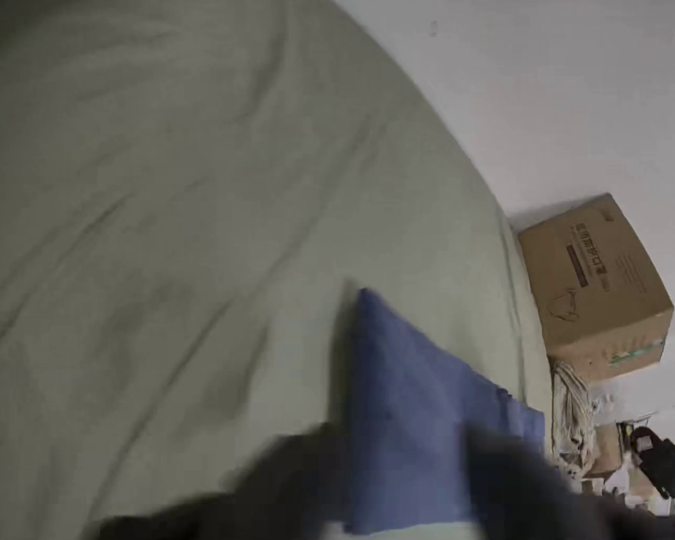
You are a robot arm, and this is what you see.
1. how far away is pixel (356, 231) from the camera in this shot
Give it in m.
0.270 meters
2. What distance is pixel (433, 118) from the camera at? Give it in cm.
78.8 centimeters
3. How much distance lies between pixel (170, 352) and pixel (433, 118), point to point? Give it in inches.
35.2 inches
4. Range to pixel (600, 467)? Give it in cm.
103.9 centimeters
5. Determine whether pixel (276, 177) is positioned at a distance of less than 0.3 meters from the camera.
yep
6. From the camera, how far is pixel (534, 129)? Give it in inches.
32.4 inches
